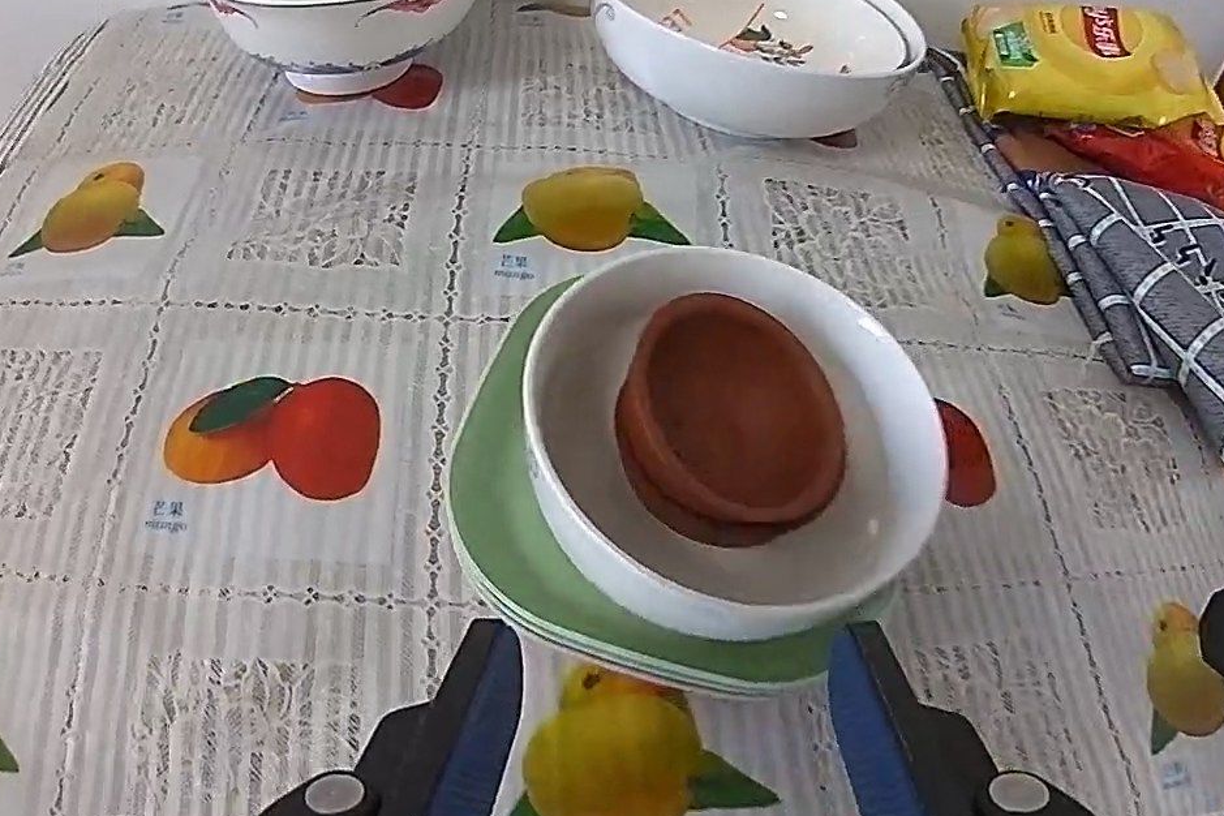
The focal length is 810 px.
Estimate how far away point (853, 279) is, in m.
0.374
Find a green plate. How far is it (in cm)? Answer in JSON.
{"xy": [518, 563], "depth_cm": 21.2}
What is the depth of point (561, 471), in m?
0.204
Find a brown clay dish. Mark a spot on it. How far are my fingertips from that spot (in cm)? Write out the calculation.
Where the fingertips would meet: at (674, 648), depth ~ 13.1 cm
Brown clay dish: at (728, 416), depth ~ 23.4 cm
Ahead = object depth - fingertip depth = 23.4 - 13.1 = 10.3 cm
Right of the fingertips ~ 1.5 cm
Down from the fingertips ~ -4.1 cm
Straight-line distance = sqrt(ahead**2 + right**2 + down**2) = sqrt(10.3**2 + 1.5**2 + (-4.1)**2) = 11.2 cm
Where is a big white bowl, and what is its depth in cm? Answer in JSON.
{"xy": [705, 56], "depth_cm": 34.8}
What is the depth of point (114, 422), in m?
0.250
